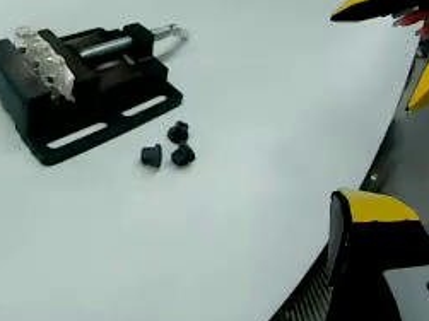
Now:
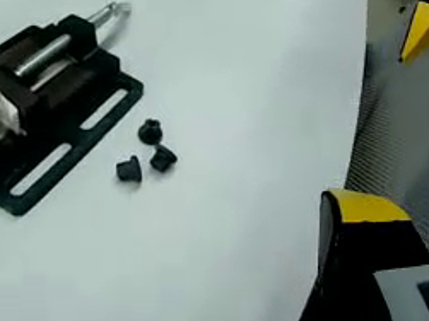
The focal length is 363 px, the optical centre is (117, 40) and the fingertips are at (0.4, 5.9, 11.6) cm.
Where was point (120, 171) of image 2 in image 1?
[143, 154]
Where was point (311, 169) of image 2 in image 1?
[308, 200]
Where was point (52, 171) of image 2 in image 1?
[85, 139]
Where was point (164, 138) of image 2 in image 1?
[188, 139]
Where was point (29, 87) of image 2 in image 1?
[88, 68]
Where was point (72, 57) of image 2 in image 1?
[129, 58]
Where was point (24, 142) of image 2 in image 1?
[69, 109]
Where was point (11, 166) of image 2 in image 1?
[51, 128]
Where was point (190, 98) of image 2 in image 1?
[221, 116]
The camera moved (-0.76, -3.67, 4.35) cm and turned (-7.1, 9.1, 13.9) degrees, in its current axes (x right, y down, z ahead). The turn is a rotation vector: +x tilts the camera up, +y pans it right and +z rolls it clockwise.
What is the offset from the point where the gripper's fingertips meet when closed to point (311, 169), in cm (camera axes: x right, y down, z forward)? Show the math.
In image 1: (308, 200)
Lens distortion: large, but it has little effect on this depth
Without the rotation = (308, 200) rotated by (7.1, -9.1, -13.9) degrees = (258, 102)
Shift in y = 102 − 169 = -67 px
Pixels from centre = 102 − 40 = 62 px
Depth = (focal length × move down − pixels from centre × move ahead) / shift = (363 × (-3.67) − 62 × 4.35) / (-67) = (-1332.21 − 269.7) / (-67) = -1601.91 / (-67) = 23.9 cm
Right of the camera ≈ 15.1 cm
Down from the camera ≈ 10.0 cm
From the fingertips = (right, down, depth) − fingertips = (15.1, 10.0, 23.9) − (0.4, 5.9, 11.6) = (14.7, 4.1, 12.3) cm
Is that point where the fingertips would close? no
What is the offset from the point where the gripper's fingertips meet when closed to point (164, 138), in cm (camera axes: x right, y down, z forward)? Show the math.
In image 1: (188, 139)
Lens distortion: small
Without the rotation = (188, 139) rotated by (7.1, -9.1, -13.9) degrees = (144, 79)
Shift in y = 79 − 138 = -59 px
Pixels from centre = 79 − 40 = 39 px
Depth = (focal length × move down − pixels from centre × move ahead) / shift = (363 × (-3.67) − 39 × 4.35) / (-59) = (-1332.21 − 169.65) / (-59) = -1501.86 / (-59) = 25.5 cm
Right of the camera ≈ 3.4 cm
Down from the camera ≈ 7.0 cm
From the fingertips = (right, down, depth) − fingertips = (3.4, 7.0, 25.5) − (0.4, 5.9, 11.6) = (3.0, 1.1, 13.9) cm
Is that point where the fingertips would close? no
